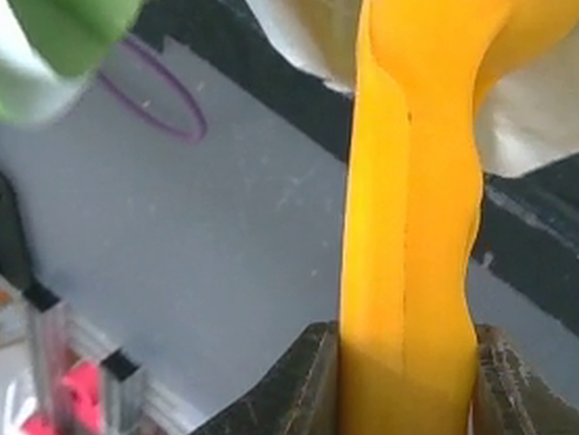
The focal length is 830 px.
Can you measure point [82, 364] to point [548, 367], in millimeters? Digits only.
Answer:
563
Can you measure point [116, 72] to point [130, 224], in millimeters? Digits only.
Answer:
143
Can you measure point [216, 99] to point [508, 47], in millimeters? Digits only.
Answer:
365
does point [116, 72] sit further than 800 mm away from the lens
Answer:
no
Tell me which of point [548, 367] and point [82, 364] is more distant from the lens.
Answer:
point [82, 364]
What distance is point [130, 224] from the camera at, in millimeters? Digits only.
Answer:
662
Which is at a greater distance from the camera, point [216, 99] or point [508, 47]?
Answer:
point [216, 99]
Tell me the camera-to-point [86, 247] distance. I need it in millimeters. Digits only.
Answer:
737
